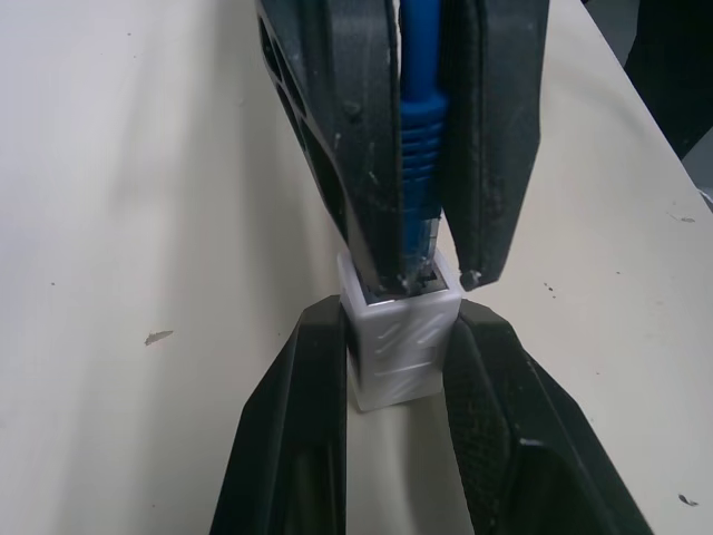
Q: quick q: the white coupler at (400,340) farther from cam than pixel (213,365)? (yes/no)
A: no
Q: Let me know the depth of pixel (380,353). [mm] Tell me briefly.
A: It's about 85 mm away.
Q: Say the depth of pixel (429,484). [mm] Tell me briefly.
A: I'd estimate 93 mm.
Q: What is the direct line distance between pixel (380,353) and the white coupler at (400,340)? [mm] Tell me briefly.
A: approx 5 mm
Q: Is pixel (426,262) out past 200 mm from the camera? (yes/no)
A: no
Q: Please determine how far apart pixel (213,365) and pixel (429,484) are. [mm] Tell me briefly.
A: Straight line: 56 mm.
Q: What distance is there between pixel (426,262) and pixel (478,479)? [mm] Tell me briefly.
A: Looks like 37 mm.
